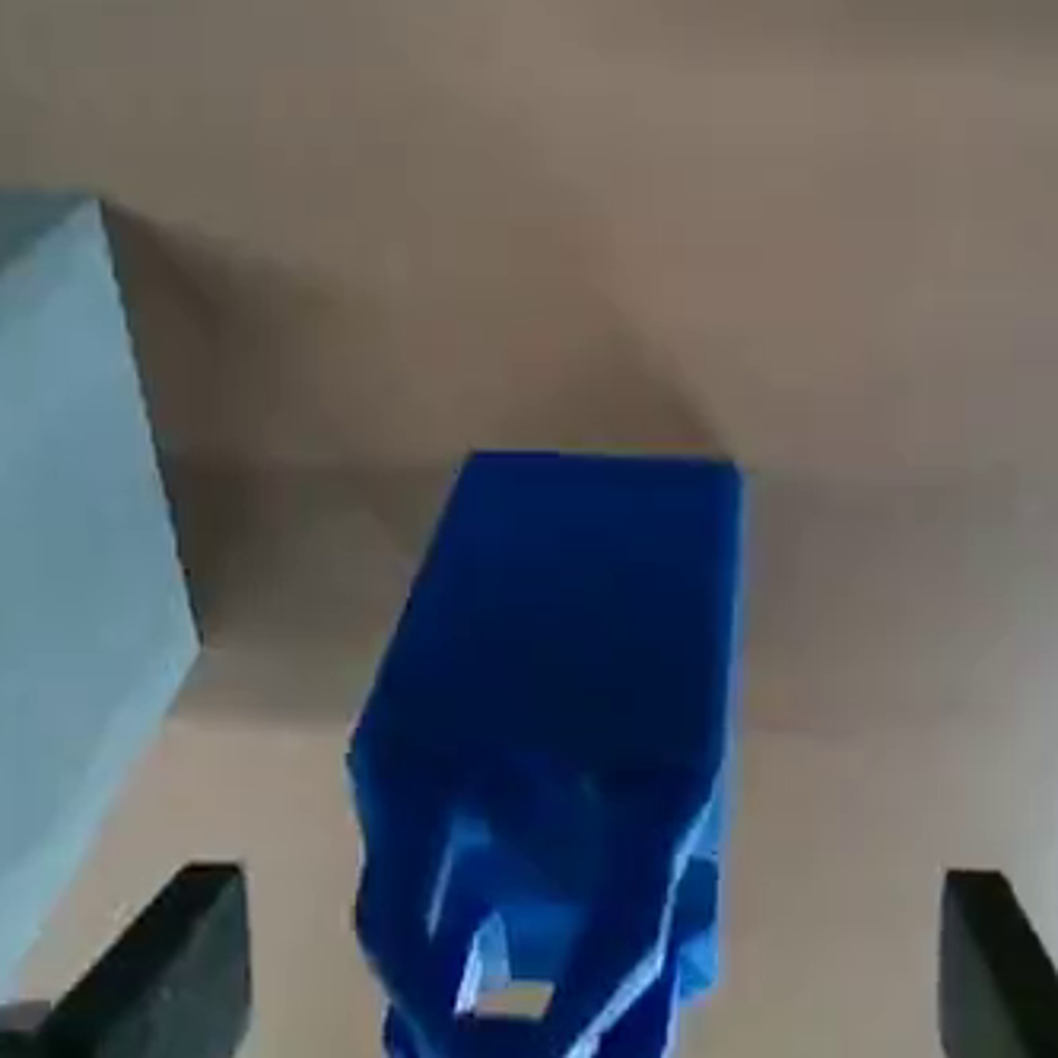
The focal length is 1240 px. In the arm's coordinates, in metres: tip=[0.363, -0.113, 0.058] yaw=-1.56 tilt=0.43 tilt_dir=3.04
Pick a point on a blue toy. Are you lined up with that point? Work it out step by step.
Blue toy: at (544, 735)
Going straight down, the gripper lands at: (601, 890)
Error right in the image ≈ -0.006 m
Error up in the image ≈ 0.024 m
Image right, in the arm's axes = (cos(yaw), sin(yaw)) = (cos(-1.56), sin(-1.56)) = (0.011, -1.000)
Image up, in the arm's axes = (-sin(yaw), cos(yaw)) = (1.000, 0.011)
Move = error right × image right + error up × image up = -0.006 × (0.011, -1.000) + 0.024 × (1.000, 0.011) = (0.024, 0.006) m
Target = tip + move = (0.363, -0.113) + (0.024, 0.006) = (0.387, -0.107) m
Length of the move = √(0.024² + 0.006²) = 0.025 m
Lined up (within 0.02 m)? 0.025 ≥ 0.02, so no
